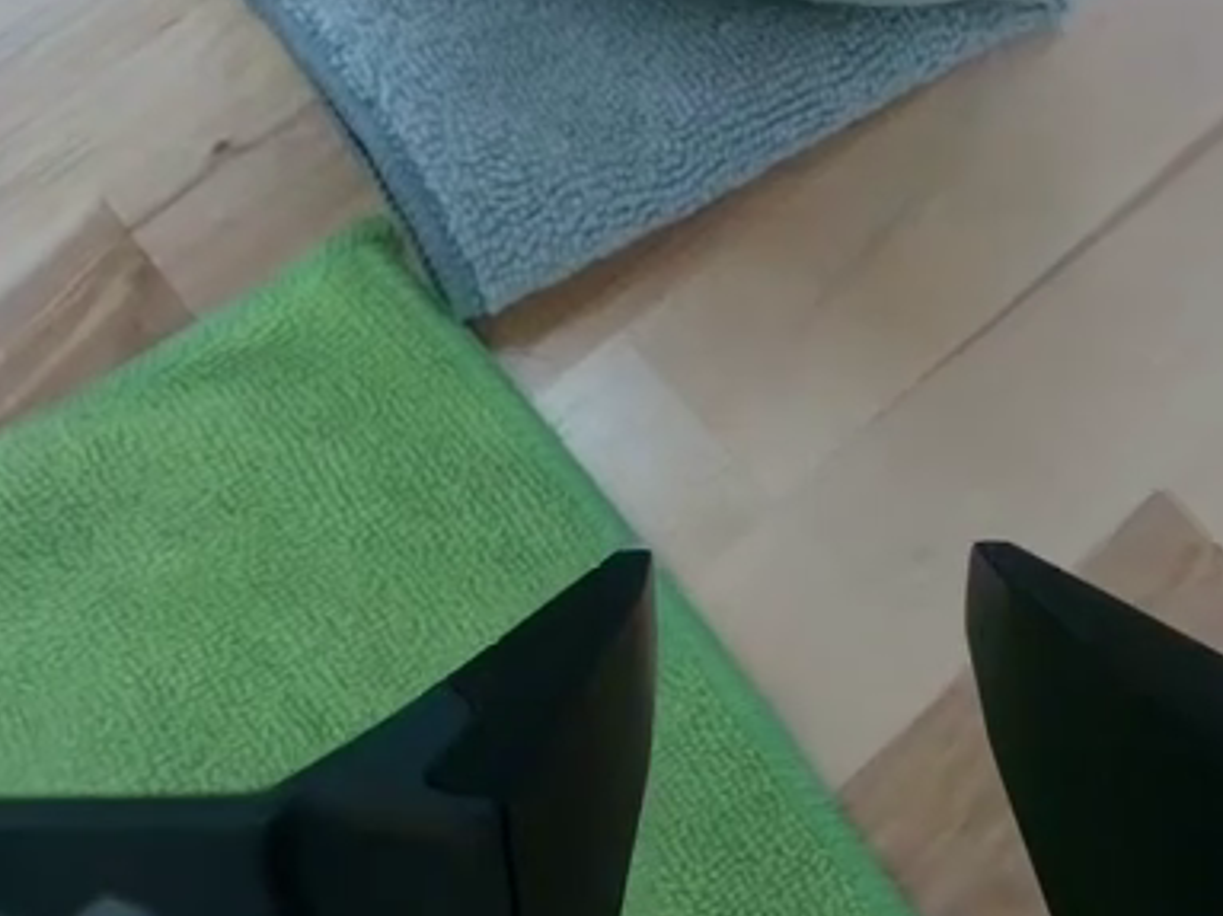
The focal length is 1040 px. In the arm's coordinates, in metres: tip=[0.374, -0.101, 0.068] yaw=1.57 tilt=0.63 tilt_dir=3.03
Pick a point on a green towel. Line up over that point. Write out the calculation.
Green towel: pixel (209, 560)
Where the gripper would land: (739, 637)
Offset right in the image ≈ -0.092 m
Offset up in the image ≈ 0.012 m
Image right, in the arm's axes = (cos(yaw), sin(yaw)) = (cos(1.57), sin(1.57)) = (0.001, 1.000)
Image up, in the arm's axes = (-sin(yaw), cos(yaw)) = (-1.000, 0.001)
Move = offset right × image right + offset up × image up = -0.092 × (0.001, 1.000) + 0.012 × (-1.000, 0.001) = (-0.012, -0.092) m
New position = tip + move = (0.374, -0.101) + (-0.012, -0.092) = (0.362, -0.193) m
Distance to move = √((-0.012)² + (-0.092)²) = 0.093 m
Already lined up (within 0.02 m)? 0.093 ≥ 0.02, so no
